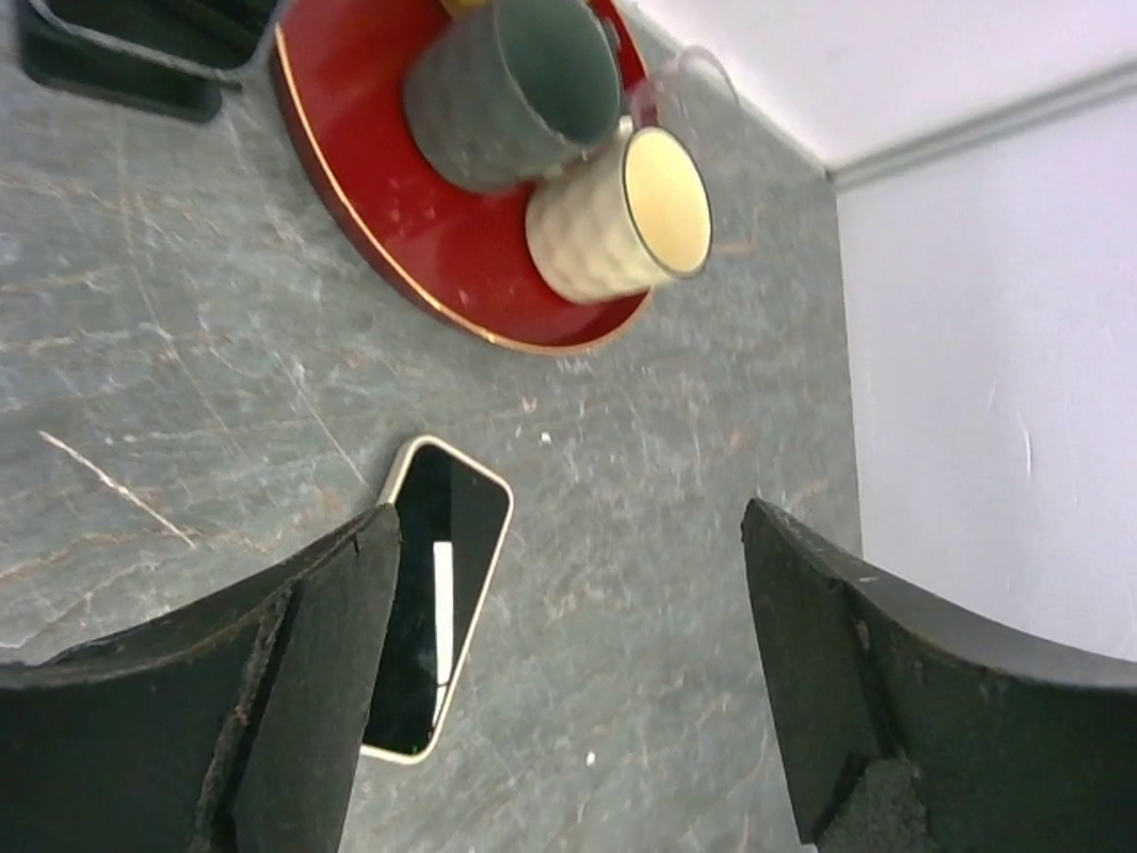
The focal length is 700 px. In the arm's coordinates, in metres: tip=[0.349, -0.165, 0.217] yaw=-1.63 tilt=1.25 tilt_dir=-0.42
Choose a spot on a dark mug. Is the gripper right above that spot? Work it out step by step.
Dark mug: at (516, 93)
Going straight down, the gripper lands at: (217, 548)
Offset right in the picture ≈ 0.078 m
Offset up in the picture ≈ 0.207 m
Picture right, in the arm's axes = (cos(yaw), sin(yaw)) = (cos(-1.63), sin(-1.63)) = (-0.059, -0.998)
Picture up, in the arm's axes = (-sin(yaw), cos(yaw)) = (0.998, -0.059)
Move = offset right * picture right + offset up * picture up = 0.078 * (-0.059, -0.998) + 0.207 * (0.998, -0.059) = (0.202, -0.090) m
New position = tip + move = (0.349, -0.165) + (0.202, -0.090) = (0.551, -0.255) m
Distance to move = sqrt(0.202^2 + (-0.090)^2) = 0.221 m
Lined up (within 0.02 m)? 0.221 >= 0.02, so no
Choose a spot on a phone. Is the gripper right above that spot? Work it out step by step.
Phone: at (452, 502)
Going straight down, the gripper lands at: (217, 548)
Offset right in the picture ≈ 0.112 m
Offset up in the picture ≈ 0.027 m
Picture right, in the arm's axes = (cos(yaw), sin(yaw)) = (cos(-1.63), sin(-1.63)) = (-0.059, -0.998)
Picture up, in the arm's axes = (-sin(yaw), cos(yaw)) = (0.998, -0.059)
Move = offset right * picture right + offset up * picture up = 0.112 * (-0.059, -0.998) + 0.027 * (0.998, -0.059) = (0.020, -0.113) m
New position = tip + move = (0.349, -0.165) + (0.020, -0.113) = (0.369, -0.278) m
Distance to move = sqrt(0.020^2 + (-0.113)^2) = 0.115 m
Lined up (within 0.02 m)? 0.115 >= 0.02, so no
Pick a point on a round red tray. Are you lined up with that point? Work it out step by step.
Round red tray: at (448, 247)
Going straight down, the gripper lands at: (217, 548)
Offset right in the picture ≈ 0.103 m
Offset up in the picture ≈ 0.168 m
Picture right, in the arm's axes = (cos(yaw), sin(yaw)) = (cos(-1.63), sin(-1.63)) = (-0.059, -0.998)
Picture up, in the arm's axes = (-sin(yaw), cos(yaw)) = (0.998, -0.059)
Move = offset right * picture right + offset up * picture up = 0.103 * (-0.059, -0.998) + 0.168 * (0.998, -0.059) = (0.162, -0.113) m
New position = tip + move = (0.349, -0.165) + (0.162, -0.113) = (0.511, -0.278) m
Distance to move = sqrt(0.162^2 + (-0.113)^2) = 0.198 m
Lined up (within 0.02 m)? 0.198 >= 0.02, so no
